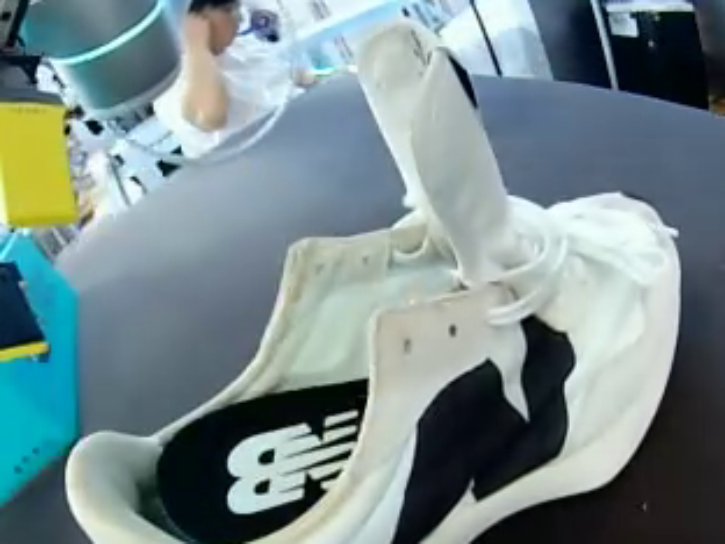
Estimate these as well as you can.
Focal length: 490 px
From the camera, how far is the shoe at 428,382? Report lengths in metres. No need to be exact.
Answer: About 0.13 m
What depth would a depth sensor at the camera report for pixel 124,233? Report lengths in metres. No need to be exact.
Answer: About 0.77 m
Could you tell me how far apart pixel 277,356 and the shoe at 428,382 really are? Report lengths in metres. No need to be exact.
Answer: About 0.07 m
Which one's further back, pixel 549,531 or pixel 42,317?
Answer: Pixel 42,317
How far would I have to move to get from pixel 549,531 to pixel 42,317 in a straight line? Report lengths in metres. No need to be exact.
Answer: About 0.51 m
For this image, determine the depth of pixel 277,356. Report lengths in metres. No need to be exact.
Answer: About 0.17 m
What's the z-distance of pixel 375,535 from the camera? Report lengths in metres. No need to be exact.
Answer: About 0.12 m
